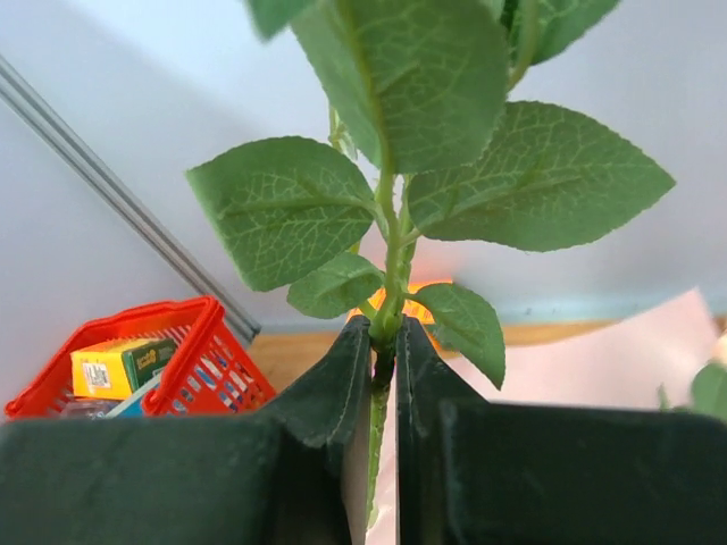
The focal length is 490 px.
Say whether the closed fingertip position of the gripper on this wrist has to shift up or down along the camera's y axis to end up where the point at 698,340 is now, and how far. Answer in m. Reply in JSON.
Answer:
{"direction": "down", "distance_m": 0.051}

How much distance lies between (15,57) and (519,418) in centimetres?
87.4

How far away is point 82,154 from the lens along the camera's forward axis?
768 mm

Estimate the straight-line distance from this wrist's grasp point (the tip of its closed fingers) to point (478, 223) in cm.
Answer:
5.6

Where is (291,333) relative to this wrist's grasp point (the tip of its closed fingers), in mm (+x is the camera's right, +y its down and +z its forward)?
(-131, 94, 749)

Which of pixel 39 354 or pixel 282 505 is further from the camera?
pixel 39 354

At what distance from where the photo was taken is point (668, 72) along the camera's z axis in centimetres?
39.1

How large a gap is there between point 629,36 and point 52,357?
81.7cm

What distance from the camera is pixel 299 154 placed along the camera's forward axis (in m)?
0.099

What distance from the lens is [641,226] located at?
19.85 inches

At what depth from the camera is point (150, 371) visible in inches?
25.61

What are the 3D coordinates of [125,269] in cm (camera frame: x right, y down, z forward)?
(-39.7, -0.5, 82.6)

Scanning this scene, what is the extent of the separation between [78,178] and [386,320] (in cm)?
81.0

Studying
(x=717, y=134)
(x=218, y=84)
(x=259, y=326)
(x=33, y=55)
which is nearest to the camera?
(x=717, y=134)

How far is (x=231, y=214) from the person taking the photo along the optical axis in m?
0.097

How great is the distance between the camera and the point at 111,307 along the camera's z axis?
0.802 m

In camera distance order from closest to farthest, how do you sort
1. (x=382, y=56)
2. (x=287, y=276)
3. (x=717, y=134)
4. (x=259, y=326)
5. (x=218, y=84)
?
(x=382, y=56), (x=287, y=276), (x=717, y=134), (x=218, y=84), (x=259, y=326)

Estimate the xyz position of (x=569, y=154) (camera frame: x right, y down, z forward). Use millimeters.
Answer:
(43, -24, 99)

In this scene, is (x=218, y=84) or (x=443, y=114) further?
(x=218, y=84)

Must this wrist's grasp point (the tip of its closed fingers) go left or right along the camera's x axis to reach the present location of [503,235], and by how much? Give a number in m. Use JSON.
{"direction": "right", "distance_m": 0.032}

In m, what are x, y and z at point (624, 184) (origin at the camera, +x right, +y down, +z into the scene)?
(0.054, -0.018, 0.099)

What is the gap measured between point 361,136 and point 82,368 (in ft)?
2.350

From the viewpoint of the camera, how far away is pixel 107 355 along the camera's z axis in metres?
0.649

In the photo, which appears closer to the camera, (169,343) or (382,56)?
(382,56)

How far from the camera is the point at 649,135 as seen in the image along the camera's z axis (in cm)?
43.3

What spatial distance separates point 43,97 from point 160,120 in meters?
0.209

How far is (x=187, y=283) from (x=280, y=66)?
1.675 ft
